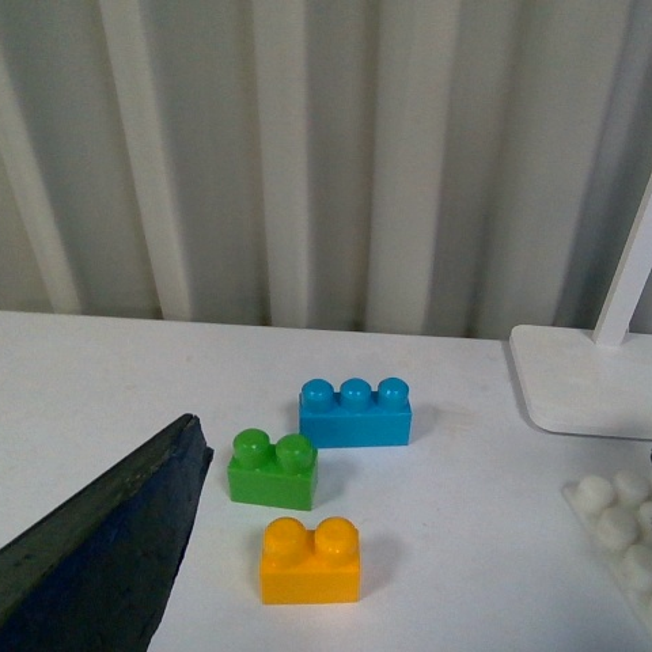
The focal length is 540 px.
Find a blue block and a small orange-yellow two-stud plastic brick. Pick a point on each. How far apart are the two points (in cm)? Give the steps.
Blue block: pixel (351, 417), depth ~ 46.3 cm
Small orange-yellow two-stud plastic brick: pixel (311, 567), depth ~ 34.1 cm
Offset across the image ~ 7.9 cm
Depth offset = 46.3 - 34.1 = 12.2 cm
Distance = sqrt(offset across the image**2 + depth offset**2) = sqrt(7.9**2 + 12.2**2) = 14.5 cm
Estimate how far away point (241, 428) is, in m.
0.501
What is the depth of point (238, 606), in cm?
35.6
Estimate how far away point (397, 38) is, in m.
0.517
